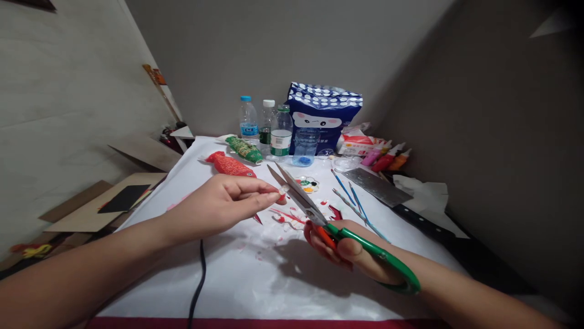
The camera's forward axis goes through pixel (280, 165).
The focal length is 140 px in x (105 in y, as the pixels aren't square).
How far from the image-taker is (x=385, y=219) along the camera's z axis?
1.035 ft

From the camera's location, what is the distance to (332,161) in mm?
515

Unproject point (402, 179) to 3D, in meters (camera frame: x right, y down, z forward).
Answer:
(0.335, 0.051, 0.392)

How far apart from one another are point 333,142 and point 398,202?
30.0 centimetres

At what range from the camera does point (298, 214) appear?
31.7cm

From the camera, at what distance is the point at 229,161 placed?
15.15 inches

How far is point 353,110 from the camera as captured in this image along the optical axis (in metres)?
0.395

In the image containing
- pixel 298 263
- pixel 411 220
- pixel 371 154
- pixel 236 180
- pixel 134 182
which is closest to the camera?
pixel 236 180

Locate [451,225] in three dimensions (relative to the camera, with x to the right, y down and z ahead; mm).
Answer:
(358, 169, 299)

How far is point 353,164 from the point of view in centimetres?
50.5

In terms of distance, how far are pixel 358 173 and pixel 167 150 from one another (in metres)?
2.100

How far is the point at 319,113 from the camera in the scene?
15.48 inches

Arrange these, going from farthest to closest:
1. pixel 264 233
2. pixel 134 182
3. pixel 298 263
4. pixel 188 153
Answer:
pixel 134 182 → pixel 188 153 → pixel 264 233 → pixel 298 263

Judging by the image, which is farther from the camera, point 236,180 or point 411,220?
point 411,220

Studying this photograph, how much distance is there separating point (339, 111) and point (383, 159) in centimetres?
24.1

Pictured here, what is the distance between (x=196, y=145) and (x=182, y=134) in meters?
1.351

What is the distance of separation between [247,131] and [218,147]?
14.5 centimetres

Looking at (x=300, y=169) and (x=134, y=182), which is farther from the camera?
(x=134, y=182)

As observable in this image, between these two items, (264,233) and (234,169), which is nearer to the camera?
(264,233)

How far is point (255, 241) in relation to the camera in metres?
0.261

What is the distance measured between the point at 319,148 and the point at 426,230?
1.215 ft

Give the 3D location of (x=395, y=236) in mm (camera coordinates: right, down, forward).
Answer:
(228, 188, 282)

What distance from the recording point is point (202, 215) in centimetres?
11.9
